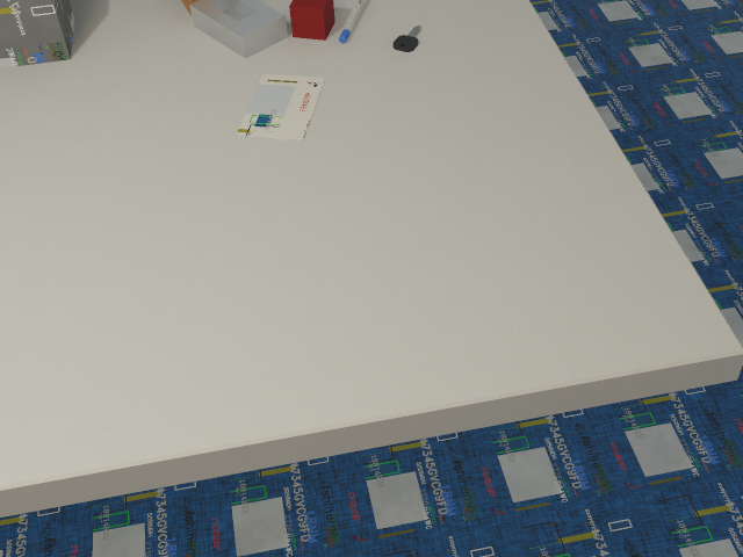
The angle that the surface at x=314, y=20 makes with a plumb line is 0 deg.
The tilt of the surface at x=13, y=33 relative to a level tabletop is 90 deg.
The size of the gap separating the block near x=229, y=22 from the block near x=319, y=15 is 0.4 cm.
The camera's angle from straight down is 44 deg.
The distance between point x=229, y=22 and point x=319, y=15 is 7.9 cm.
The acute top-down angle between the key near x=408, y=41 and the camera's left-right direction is 64 deg.
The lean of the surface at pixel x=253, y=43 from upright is 0 deg.
